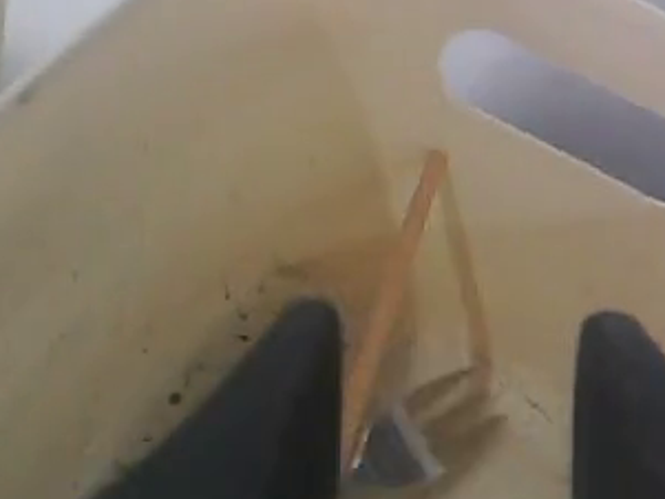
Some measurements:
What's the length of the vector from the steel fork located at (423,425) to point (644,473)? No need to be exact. 272 millimetres
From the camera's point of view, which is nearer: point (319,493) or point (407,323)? point (319,493)
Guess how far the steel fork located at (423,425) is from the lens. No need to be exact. 349 millimetres
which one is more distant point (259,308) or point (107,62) point (259,308)
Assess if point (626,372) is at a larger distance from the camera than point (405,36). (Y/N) N
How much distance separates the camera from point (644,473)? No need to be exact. 80 millimetres
